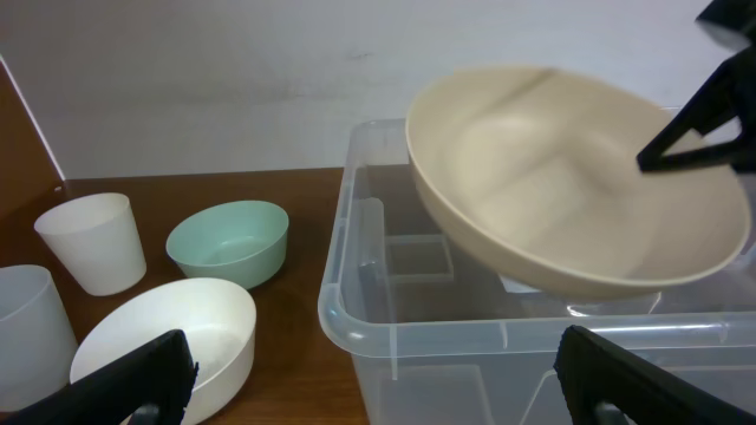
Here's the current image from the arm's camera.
TCP lateral offset to the container at (38, 341)	left 23.2 centimeters
fingers closest to the mint green bowl at (227, 243) or the white bowl at (201, 306)	the white bowl
remaining end effector advance to the container at (38, 341)	12.2 centimeters
